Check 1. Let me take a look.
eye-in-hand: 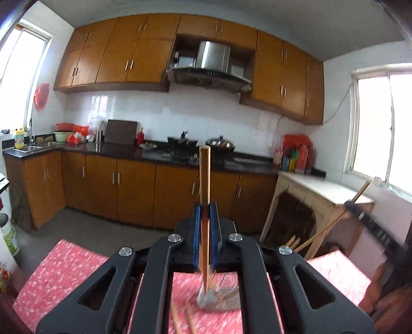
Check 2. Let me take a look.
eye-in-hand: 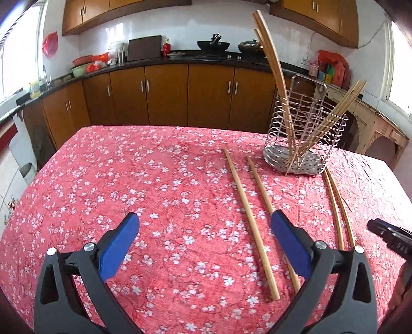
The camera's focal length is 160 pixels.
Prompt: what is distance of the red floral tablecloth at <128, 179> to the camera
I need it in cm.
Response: 23

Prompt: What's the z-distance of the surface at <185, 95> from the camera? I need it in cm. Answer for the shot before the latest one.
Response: 176

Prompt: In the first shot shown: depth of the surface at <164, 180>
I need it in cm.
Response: 136

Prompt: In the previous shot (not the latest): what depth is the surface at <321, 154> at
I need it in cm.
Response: 168

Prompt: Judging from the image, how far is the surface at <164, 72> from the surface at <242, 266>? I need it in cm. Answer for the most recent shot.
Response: 137

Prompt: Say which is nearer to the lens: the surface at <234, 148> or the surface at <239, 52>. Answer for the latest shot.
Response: surface at <234, 148>

